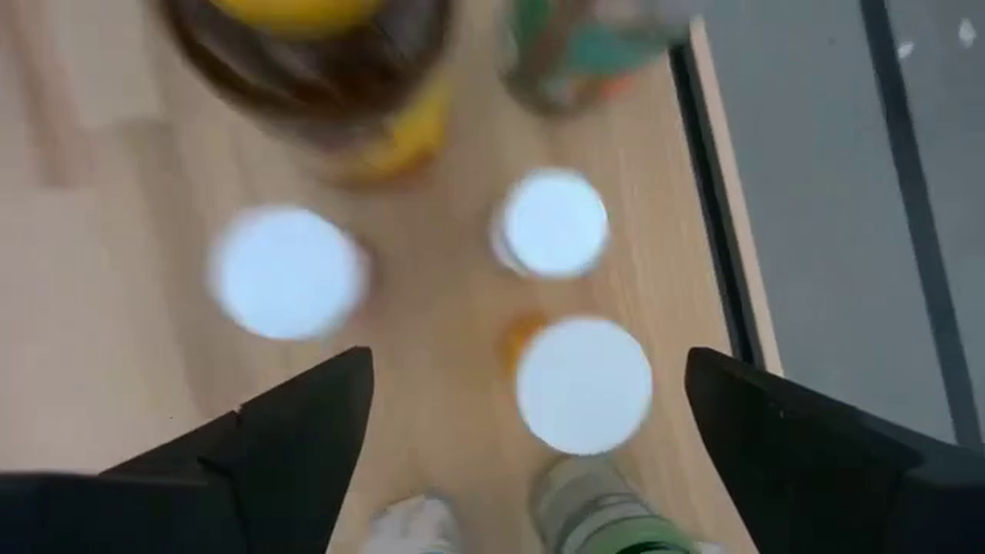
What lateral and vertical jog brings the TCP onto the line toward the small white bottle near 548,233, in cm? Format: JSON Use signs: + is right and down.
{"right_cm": 0.8, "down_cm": -1.4}

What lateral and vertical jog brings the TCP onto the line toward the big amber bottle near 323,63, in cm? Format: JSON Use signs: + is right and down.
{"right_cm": -4.8, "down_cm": -6.2}

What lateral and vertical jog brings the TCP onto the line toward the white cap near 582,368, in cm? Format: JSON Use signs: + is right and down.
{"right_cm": 1.8, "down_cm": 2.6}

